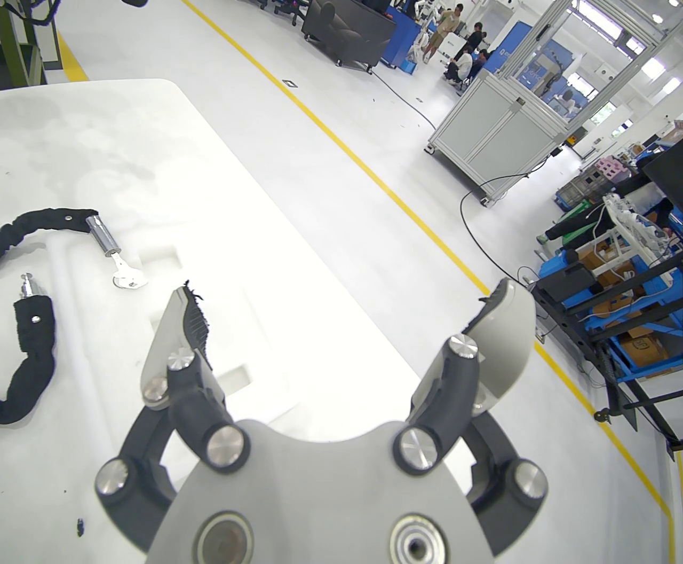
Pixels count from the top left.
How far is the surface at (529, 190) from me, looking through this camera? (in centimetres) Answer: Close to 376.1cm.
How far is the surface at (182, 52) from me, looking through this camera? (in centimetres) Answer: Close to 191.2cm.
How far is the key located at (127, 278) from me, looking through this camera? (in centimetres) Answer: Close to 30.0cm.
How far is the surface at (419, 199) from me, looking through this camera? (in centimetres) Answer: Close to 208.1cm.
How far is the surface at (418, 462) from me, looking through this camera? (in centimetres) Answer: Close to 5.3cm.
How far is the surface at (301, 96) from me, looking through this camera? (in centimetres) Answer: Close to 225.3cm.
